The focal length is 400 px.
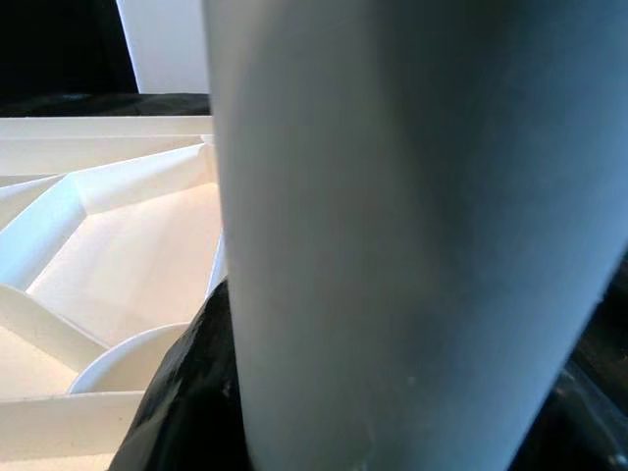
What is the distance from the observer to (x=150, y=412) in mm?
58

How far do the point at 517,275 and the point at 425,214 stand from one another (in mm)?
15

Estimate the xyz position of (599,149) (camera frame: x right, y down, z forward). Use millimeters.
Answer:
(32, -9, 44)

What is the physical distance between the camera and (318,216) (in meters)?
0.048

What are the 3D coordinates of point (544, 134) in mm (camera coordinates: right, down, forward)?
(25, -10, 41)

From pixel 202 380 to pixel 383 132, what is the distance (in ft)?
0.146

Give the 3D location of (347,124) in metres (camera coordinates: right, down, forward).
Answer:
(0.004, -0.012, 0.043)

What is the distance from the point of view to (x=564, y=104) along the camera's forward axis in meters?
0.040

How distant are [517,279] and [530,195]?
0.011 metres

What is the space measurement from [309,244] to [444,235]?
0.054 feet

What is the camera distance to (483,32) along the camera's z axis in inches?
1.46

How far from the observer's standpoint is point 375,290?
49 millimetres

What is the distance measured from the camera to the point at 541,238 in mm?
46

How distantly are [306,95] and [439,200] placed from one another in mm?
19

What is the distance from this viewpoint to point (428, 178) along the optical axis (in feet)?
0.140

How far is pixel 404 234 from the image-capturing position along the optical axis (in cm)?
4.5

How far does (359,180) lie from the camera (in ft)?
0.145
